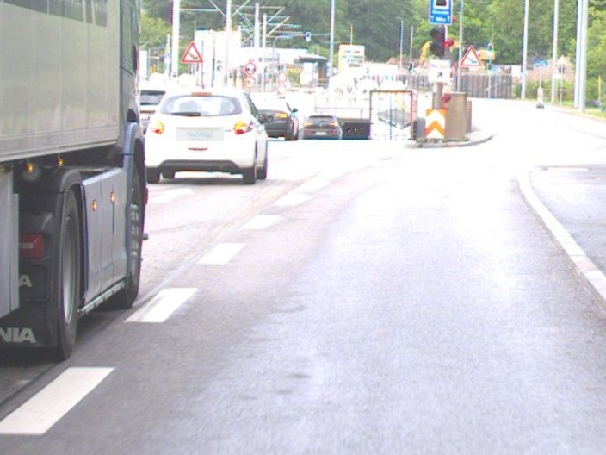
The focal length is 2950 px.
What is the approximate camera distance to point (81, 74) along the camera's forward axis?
50.2ft

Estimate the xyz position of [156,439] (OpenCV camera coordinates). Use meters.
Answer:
(-0.63, 0.90, 12.79)

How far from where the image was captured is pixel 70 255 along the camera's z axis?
1560 cm

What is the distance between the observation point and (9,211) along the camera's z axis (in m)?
13.3

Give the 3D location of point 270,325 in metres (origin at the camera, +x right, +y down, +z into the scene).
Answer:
(-0.20, 0.61, 18.55)

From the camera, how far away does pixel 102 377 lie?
604 inches

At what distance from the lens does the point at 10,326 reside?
43.6ft

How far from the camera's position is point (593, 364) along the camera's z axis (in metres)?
16.4

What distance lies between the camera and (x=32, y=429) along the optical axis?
13028mm

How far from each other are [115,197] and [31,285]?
225cm

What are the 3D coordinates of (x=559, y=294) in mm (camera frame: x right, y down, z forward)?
(1864, 485, 21455)

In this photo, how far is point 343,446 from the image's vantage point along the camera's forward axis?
1254 centimetres

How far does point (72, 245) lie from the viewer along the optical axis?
1563 cm
